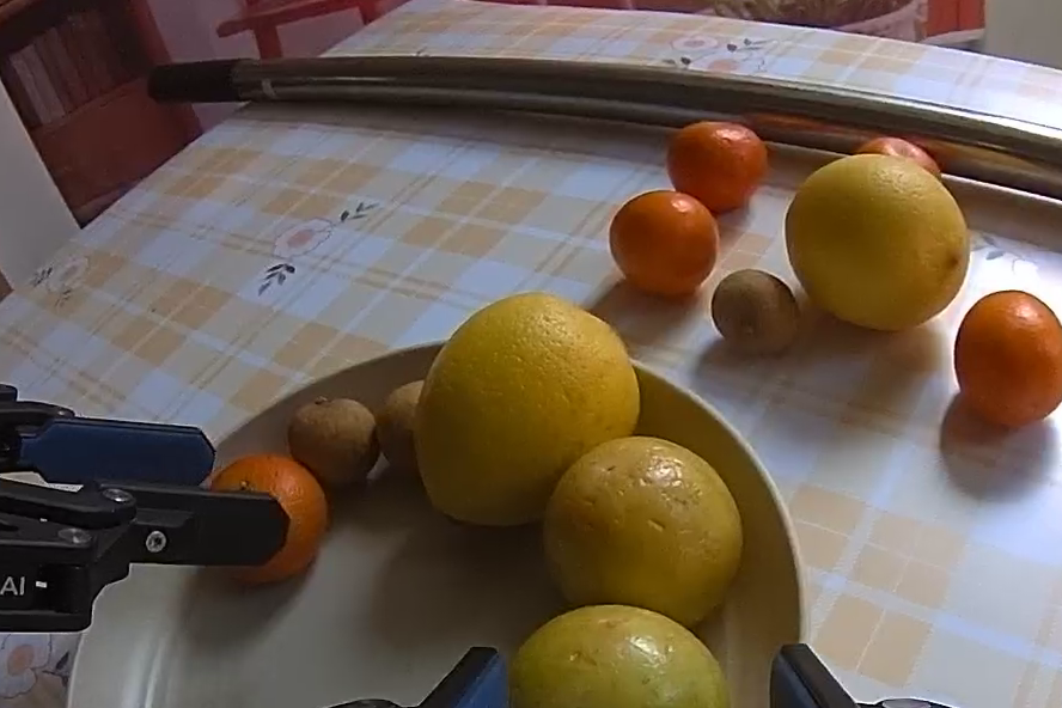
> Would it be wrong to call the lemon @ (876, 237) the smaller one compared with the small brown fruit @ (756, 313)?
yes
> Suppose a camera move to centre the lemon @ (876, 237) is too large. Which side of centre will the lemon @ (876, 237) end up on, left or right?
left
> In a largest-first ranking, would it be wrong to place the lemon @ (876, 237) ahead of the small brown fruit @ (756, 313)?
no
> If air were blown at the lemon @ (876, 237) from the photo's middle outward, which way would the lemon @ (876, 237) be pushed, left or right?
right
> If I push the small brown fruit @ (756, 313) from its right side, will it move toward the centre or away from the centre of the photo?
toward the centre
